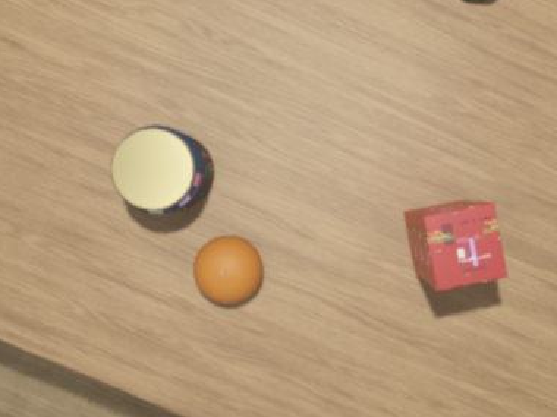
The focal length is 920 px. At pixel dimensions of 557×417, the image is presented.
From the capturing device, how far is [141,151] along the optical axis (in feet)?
2.935

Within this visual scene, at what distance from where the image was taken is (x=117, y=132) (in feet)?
3.420

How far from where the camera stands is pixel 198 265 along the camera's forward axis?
3.230 ft

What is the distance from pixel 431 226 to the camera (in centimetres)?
83.4

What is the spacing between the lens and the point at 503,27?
40.23 inches

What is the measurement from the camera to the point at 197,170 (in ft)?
2.984

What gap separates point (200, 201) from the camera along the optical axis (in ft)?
3.351

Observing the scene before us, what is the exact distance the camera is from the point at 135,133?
894mm

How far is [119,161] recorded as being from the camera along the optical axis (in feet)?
2.938
